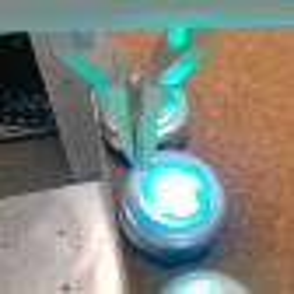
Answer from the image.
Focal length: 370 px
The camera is 24.2 cm above the table.
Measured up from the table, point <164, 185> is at 4.5 cm.
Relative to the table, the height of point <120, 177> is 0.0 cm.
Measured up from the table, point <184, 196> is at 4.4 cm.
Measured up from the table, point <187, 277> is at 3.2 cm.
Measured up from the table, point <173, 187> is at 4.4 cm.
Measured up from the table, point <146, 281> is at 0.0 cm.
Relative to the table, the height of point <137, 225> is 3.7 cm.
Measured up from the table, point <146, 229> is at 3.8 cm.
